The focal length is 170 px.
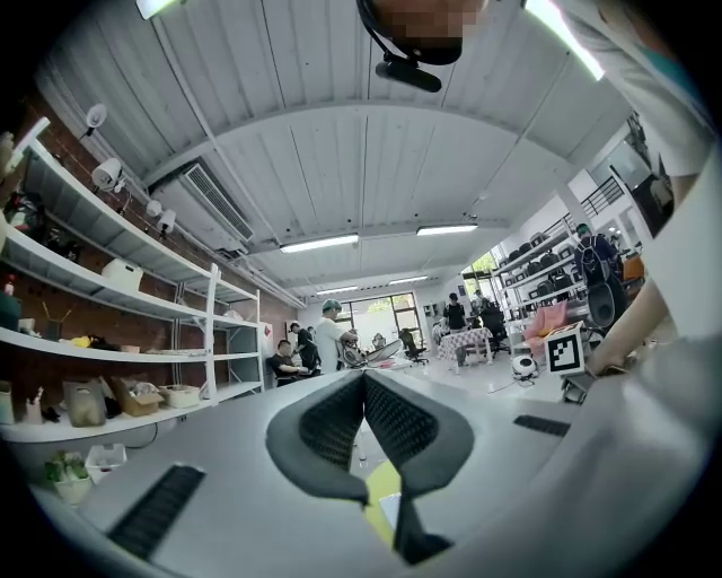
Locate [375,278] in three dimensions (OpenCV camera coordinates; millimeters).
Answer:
(422, -259, 4798)

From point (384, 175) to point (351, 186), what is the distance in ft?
1.437

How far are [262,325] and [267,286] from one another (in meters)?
1.404

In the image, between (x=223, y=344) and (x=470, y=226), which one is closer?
(x=223, y=344)

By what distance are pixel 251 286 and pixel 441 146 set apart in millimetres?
3984

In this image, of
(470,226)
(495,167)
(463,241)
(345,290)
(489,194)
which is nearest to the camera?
(495,167)

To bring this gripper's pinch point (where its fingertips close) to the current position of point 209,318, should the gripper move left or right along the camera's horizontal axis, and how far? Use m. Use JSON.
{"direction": "left", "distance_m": 1.499}

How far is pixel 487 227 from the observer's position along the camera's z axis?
2.932m

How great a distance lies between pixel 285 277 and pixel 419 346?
14.087 ft

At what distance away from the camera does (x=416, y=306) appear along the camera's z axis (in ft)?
17.012

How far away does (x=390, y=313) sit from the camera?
5.298 m

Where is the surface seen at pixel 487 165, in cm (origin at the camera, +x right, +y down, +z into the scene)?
(174.8, -167.4, 170.5)

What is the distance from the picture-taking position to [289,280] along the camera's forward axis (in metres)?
4.407

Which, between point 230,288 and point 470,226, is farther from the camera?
point 470,226

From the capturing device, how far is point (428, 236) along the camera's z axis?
10.951 ft

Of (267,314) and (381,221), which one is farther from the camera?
(267,314)

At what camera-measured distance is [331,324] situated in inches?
64.62

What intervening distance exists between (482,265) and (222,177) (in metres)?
7.480

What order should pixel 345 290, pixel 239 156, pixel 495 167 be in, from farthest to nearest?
pixel 345 290
pixel 495 167
pixel 239 156

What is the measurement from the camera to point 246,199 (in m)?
1.798

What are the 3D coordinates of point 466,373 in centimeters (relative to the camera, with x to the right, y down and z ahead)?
(203.8, 164.9, 275.8)

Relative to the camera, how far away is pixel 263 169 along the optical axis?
4.934ft

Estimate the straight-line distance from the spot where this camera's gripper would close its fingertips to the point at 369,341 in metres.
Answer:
5.209

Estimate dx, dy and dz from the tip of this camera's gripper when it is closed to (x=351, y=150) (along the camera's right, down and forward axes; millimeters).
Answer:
(-101, -1505, 1412)

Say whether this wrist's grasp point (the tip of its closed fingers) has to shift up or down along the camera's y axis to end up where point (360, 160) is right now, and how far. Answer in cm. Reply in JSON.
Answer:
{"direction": "up", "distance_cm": 148.0}

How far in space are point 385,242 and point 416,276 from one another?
6.826 ft

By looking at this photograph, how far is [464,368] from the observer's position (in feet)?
10.083
